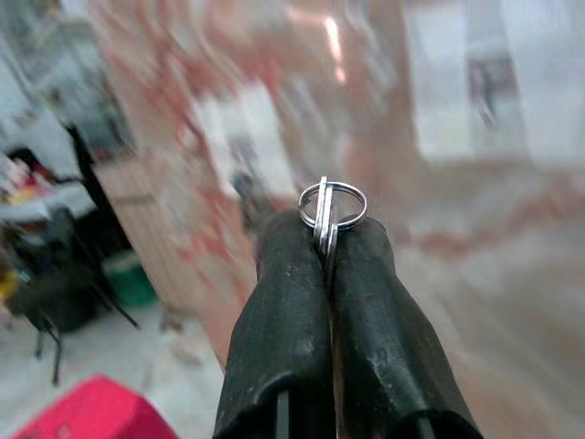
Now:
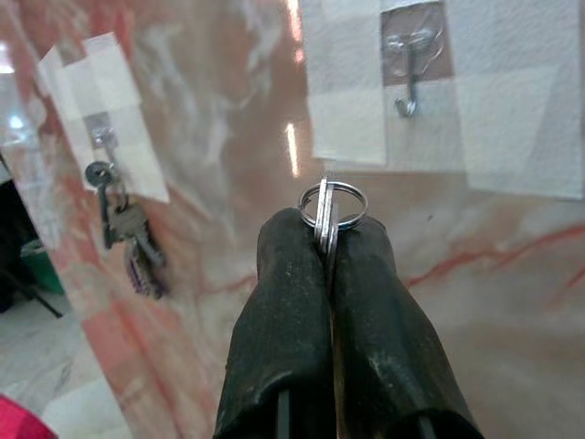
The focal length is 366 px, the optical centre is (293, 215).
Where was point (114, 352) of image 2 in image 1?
[228, 333]
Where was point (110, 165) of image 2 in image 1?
[249, 175]
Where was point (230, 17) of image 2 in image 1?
[360, 69]
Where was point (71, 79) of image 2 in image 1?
[223, 115]
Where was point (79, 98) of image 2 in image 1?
[228, 128]
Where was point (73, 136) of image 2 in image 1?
[218, 156]
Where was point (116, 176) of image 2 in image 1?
[255, 183]
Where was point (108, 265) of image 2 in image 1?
[234, 257]
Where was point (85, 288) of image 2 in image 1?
[208, 279]
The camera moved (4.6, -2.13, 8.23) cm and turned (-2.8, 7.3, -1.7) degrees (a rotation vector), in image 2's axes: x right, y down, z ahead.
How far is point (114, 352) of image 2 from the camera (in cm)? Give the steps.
Same point in image 1: (228, 333)
Lens distortion: small
Corrected for the turn = (228, 333) rotated by (2.8, -7.3, 1.7) degrees = (177, 314)
Disparity in x = 177 - 114 = 63 px
Pixels from centre = 177 - 293 = -116 px
Depth = (focal length * move right - pixels from centre * move ahead) / disparity = (366 * 4.6 - (-116) * 8.23) / 63 = (1683.6 - (-954.68)) / 63 = 2638.28 / 63 = 41.9 cm
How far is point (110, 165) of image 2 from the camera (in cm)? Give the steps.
Same point in image 1: (249, 175)
Lens distortion: small
Corrected for the turn = (249, 175) rotated by (2.8, -7.3, 1.7) degrees = (202, 154)
Disparity in x = 202 - 110 = 92 px
Pixels from centre = 202 - 293 = -91 px
Depth = (focal length * move right - pixels from centre * move ahead) / disparity = (366 * 4.6 - (-91) * 8.23) / 92 = (1683.6 - (-748.93)) / 92 = 2432.53 / 92 = 26.4 cm
